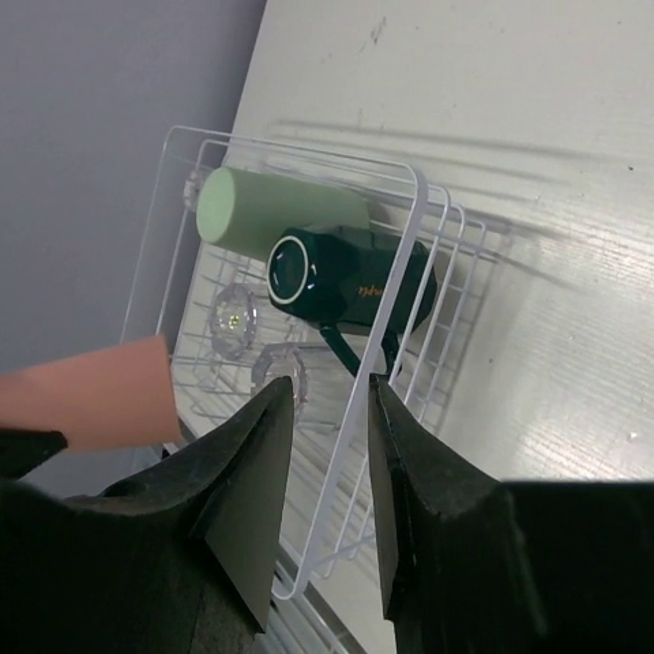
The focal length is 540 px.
Test item: indicate whether the pale green tumbler at (247, 207) is located left or right of the gripper. Reply in plain English. Left!
Looking at this frame, how far are the fingertips from the rack at (329, 503)? In cm, please. Reply in plain English. The rack at (329, 503) is 23.2 centimeters away.
If I'm looking through this camera, how far away is the dark teal mug at (326, 271)? In cm, please. Reply in plain English. Close to 35.0 centimeters.
How much more must the gripper move forward for its fingers to be level with the pale green tumbler at (247, 207)? In cm, please. Reply in plain English. 24.1 centimeters from the fingertips.
